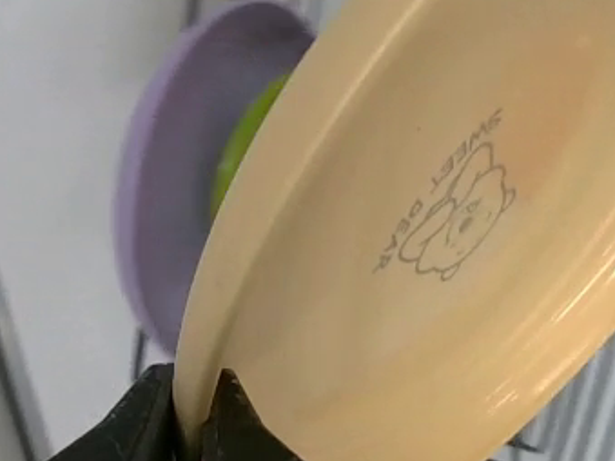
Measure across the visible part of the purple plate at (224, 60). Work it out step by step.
Real size ≈ 15.5 cm
Edges: (125, 295), (256, 0)
Apparent size = √((256 − 125)² + (295 − 0)²) = 323 px
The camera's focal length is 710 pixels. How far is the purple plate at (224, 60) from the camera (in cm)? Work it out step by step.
Distance = focal length × real size / apparent size = 710 × 15.5 / 323 = 34.1 cm
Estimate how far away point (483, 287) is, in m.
0.204
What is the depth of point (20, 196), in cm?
57.9
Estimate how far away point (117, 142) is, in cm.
53.3
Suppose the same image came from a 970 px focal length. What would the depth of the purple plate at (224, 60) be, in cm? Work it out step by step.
Distance = focal length × real size / apparent size = 970 × 15.5 / 323 = 46.5 cm
